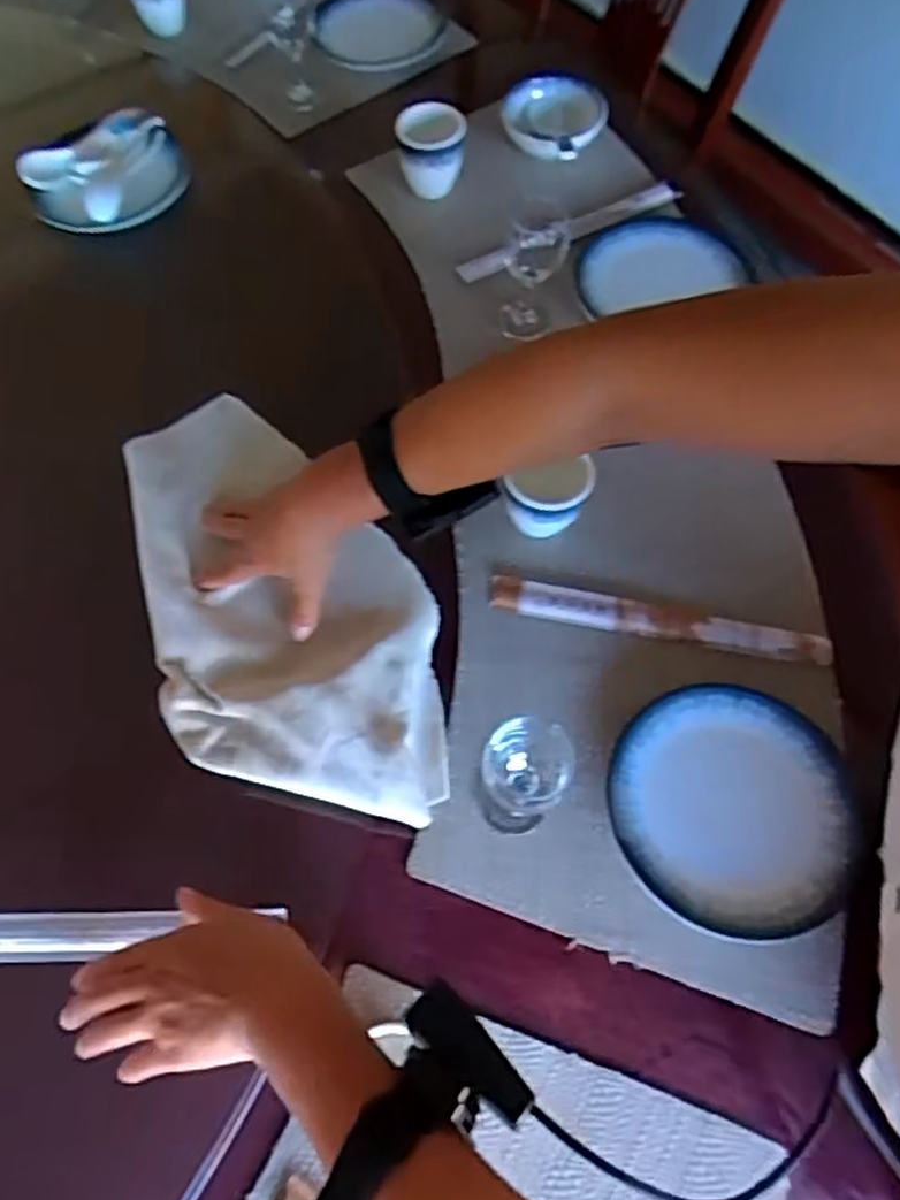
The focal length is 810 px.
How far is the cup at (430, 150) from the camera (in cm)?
88.1
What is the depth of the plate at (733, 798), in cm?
59.9
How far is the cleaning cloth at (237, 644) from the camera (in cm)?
67.0
